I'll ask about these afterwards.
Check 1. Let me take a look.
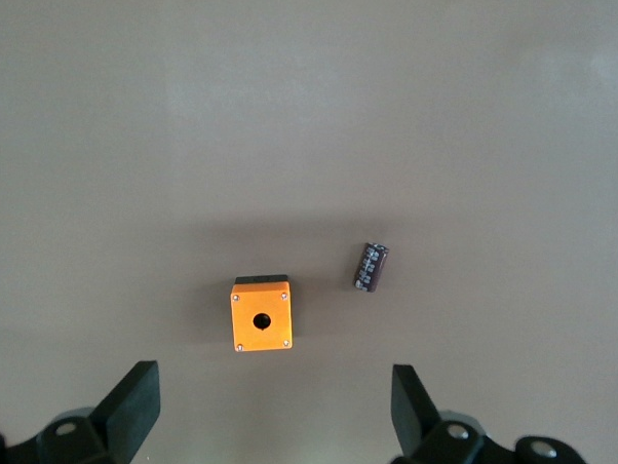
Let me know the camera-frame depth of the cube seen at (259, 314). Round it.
I'd say 0.50m.

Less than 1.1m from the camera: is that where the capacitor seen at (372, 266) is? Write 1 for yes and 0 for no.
1

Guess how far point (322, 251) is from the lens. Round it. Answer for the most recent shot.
I'd say 0.54m.

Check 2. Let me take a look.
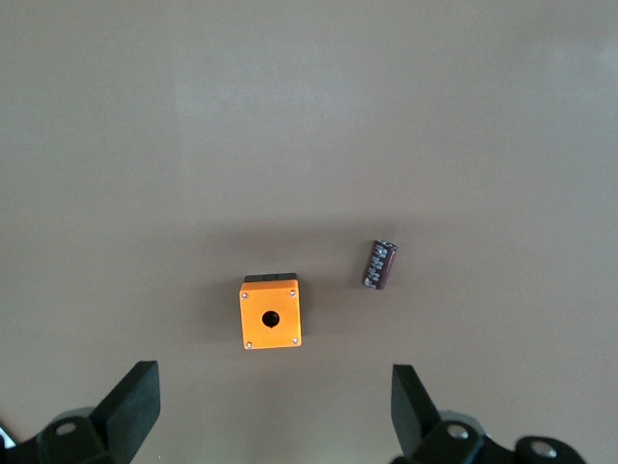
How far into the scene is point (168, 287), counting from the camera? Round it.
Roughly 0.54m from the viewpoint.

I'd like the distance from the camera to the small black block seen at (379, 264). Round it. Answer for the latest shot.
Roughly 0.52m.

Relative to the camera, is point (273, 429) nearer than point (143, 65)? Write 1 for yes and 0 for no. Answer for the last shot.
0

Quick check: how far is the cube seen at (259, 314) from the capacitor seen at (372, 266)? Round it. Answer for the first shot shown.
They're about 0.16m apart.

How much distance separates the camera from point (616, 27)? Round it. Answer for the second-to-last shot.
0.50m, roughly.

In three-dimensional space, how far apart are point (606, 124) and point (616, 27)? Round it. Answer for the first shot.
My estimate is 0.12m.

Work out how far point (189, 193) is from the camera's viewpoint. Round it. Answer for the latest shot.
I'd estimate 0.51m.

